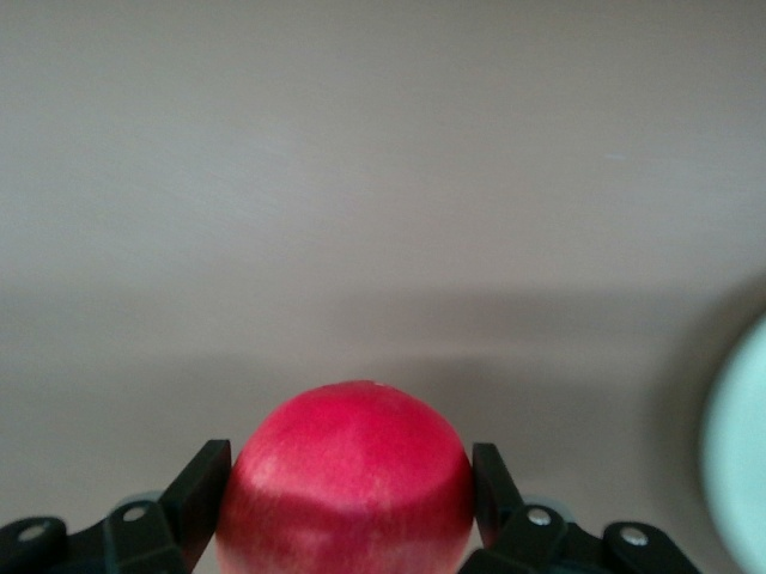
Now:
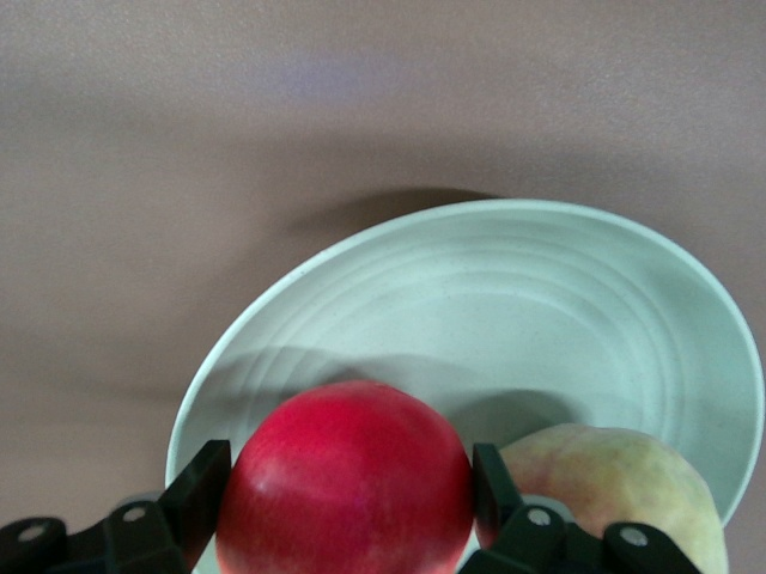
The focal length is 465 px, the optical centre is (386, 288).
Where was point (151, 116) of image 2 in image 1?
[674, 234]
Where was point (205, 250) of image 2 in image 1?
[700, 303]
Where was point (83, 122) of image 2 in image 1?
[640, 242]
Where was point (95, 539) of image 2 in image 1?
on the gripper
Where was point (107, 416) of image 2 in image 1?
[635, 418]
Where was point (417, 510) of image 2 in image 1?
moved
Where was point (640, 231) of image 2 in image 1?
out of view
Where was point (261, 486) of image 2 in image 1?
moved
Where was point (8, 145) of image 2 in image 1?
[603, 259]
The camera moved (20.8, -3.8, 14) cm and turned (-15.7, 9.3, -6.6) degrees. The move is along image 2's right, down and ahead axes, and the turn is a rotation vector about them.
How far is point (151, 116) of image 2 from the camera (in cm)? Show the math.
Match in image 1: (674, 234)
Lens distortion: small
Corrected for the turn = (674, 234) rotated by (15.7, -9.3, 6.6) degrees = (603, 137)
Disparity in x = 603 - 151 = 452 px
Pixels from centre = 603 - 386 = 217 px
Depth = (focal length × move right - pixels from centre × move ahead) / disparity = (465 × 20.8 - 217 × 14) / 452 = (9672 - 3038) / 452 = 6634 / 452 = 14.7 cm
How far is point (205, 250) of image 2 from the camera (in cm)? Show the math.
Match in image 1: (700, 303)
Lens distortion: small
Corrected for the turn = (700, 303) rotated by (15.7, -9.3, 6.6) degrees = (608, 208)
Disparity in x = 608 - 205 = 403 px
Pixels from centre = 608 - 386 = 222 px
Depth = (focal length × move right - pixels from centre × move ahead) / disparity = (465 × 20.8 - 222 × 14) / 403 = (9672 - 3108) / 403 = 6564 / 403 = 16.3 cm
